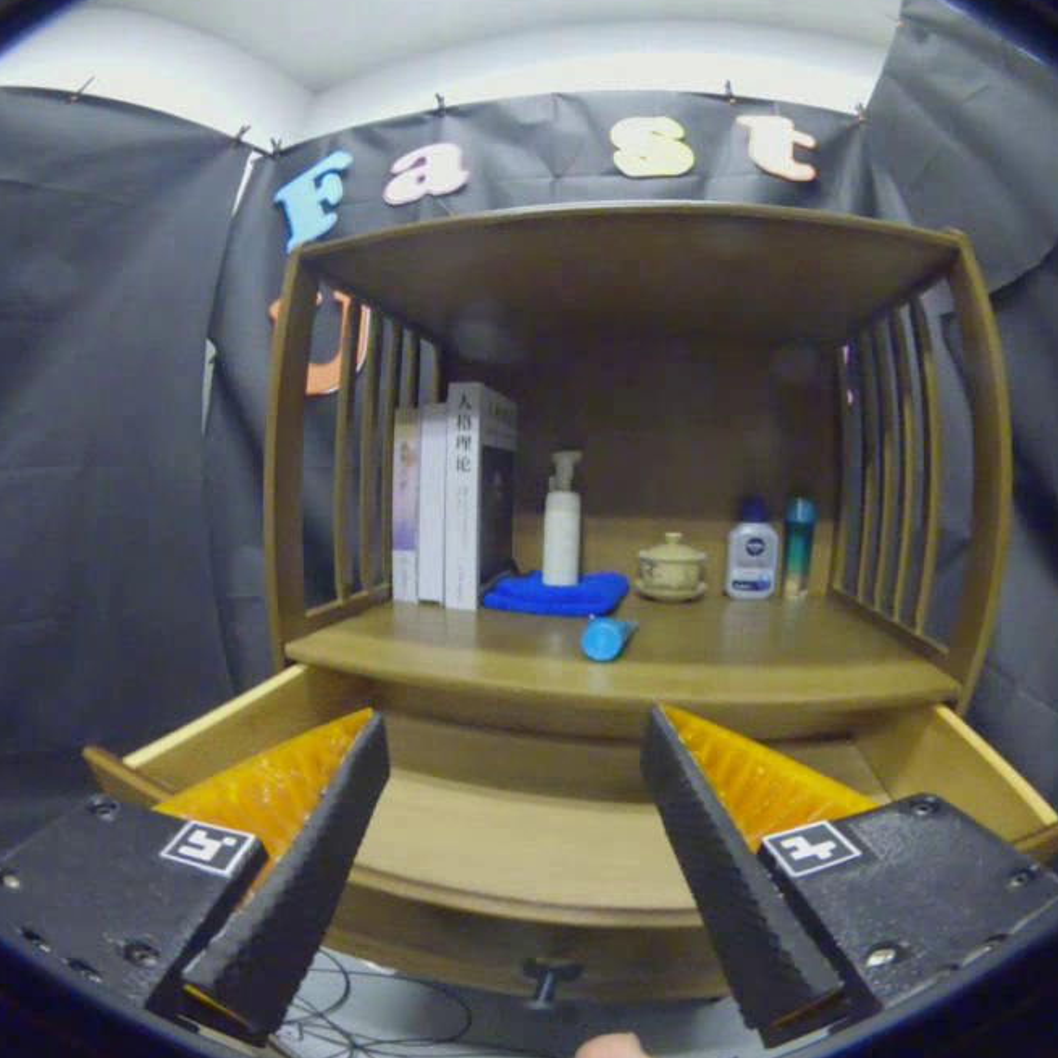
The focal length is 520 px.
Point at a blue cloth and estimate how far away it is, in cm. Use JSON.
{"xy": [520, 596], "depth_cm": 54.5}
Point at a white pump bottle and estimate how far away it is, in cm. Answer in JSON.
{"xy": [564, 503], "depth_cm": 62.9}
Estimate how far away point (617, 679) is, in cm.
35.1
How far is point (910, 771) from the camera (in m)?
0.254
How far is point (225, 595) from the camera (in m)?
1.047
